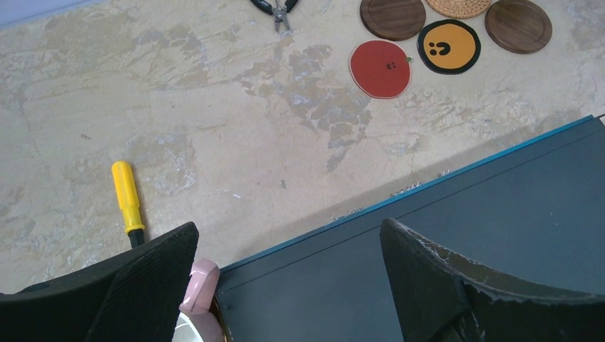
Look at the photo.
Would shoving the yellow handle at (120, 167) rightward bring it closer to the middle of the picture?
Answer:
Yes.
If this photo were printed and then turned round through a half circle, which side would the yellow handle at (120, 167) be on, right or left?
Answer:
Right.
